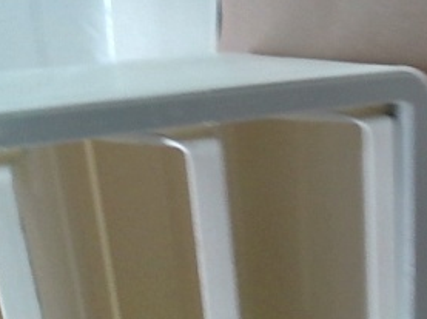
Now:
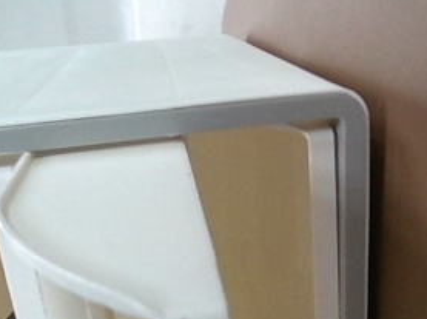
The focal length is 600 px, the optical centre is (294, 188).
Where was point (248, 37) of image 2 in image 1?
[255, 50]
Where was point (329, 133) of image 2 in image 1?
[386, 120]
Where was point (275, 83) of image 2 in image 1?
[315, 69]
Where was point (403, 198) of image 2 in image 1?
out of view
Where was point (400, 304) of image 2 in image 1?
out of view
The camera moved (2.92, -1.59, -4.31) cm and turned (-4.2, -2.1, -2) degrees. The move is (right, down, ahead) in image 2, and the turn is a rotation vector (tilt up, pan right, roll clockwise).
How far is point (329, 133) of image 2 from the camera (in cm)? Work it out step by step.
Same point in image 1: (386, 120)
Lens distortion: small
Without the rotation = (386, 120) rotated by (4.2, 2.1, 2) degrees = (413, 78)
Shift in x = 413 - 329 = 84 px
Pixels from centre = 413 - 294 = 119 px
Depth = (focal length * move right - pixels from centre * move ahead) / shift = (600 * 2.92 - 119 * (-4.31)) / 84 = (1752 - (-512.89)) / 84 = 2264.89 / 84 = 27.0 cm
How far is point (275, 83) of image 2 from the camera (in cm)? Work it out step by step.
Same point in image 1: (315, 69)
Lens distortion: small
Without the rotation = (315, 69) rotated by (4.2, 2.1, 2) degrees = (343, 23)
Shift in x = 343 - 275 = 68 px
Pixels from centre = 343 - 294 = 49 px
Depth = (focal length * move right - pixels from centre * move ahead) / shift = (600 * 2.92 - 49 * (-4.31)) / 68 = (1752 - (-211.19)) / 68 = 1963.19 / 68 = 28.9 cm
